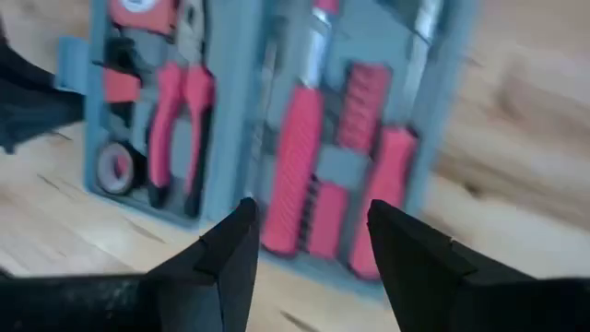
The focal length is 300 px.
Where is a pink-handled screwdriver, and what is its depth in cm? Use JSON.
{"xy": [301, 127], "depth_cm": 18.8}
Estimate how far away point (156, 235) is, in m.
0.25
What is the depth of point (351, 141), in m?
0.18
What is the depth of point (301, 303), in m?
0.22
